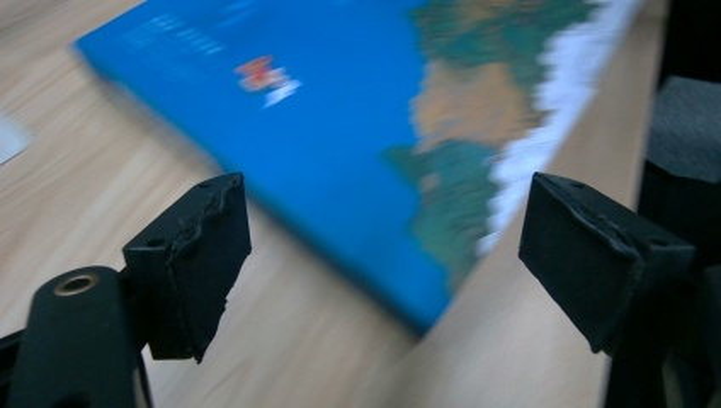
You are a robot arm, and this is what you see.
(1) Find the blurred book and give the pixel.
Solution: (340, 128)
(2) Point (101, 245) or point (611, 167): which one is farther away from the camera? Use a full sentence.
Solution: Measured from the camera, the farther of point (101, 245) and point (611, 167) is point (611, 167).
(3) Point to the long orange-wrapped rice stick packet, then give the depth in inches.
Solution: I'd need a view that shows the long orange-wrapped rice stick packet, and this one doesn't.
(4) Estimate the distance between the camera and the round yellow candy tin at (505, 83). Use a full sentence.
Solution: I don't see any round yellow candy tin in this image.
